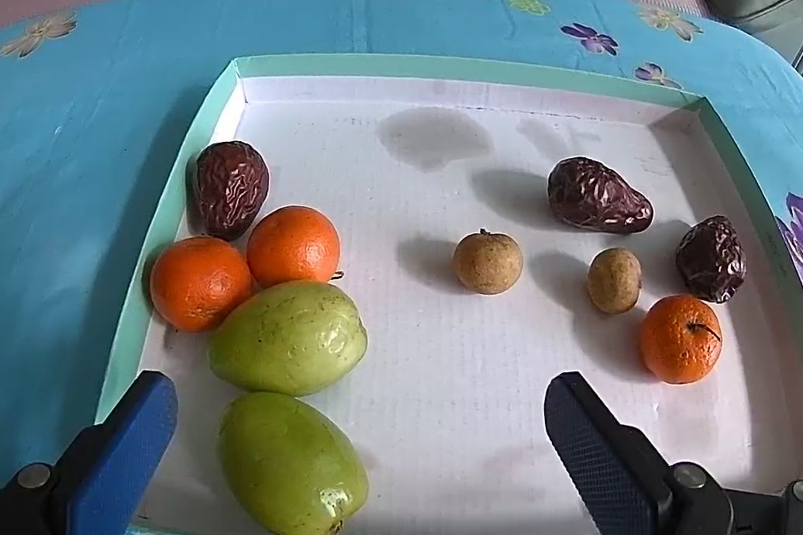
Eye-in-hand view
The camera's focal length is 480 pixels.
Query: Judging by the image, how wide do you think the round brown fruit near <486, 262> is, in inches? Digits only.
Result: 1.1
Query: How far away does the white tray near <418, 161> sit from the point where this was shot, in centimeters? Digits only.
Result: 23.7
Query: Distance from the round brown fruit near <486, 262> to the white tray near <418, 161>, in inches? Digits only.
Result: 3.1
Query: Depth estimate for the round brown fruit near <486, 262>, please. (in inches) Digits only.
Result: 7.0
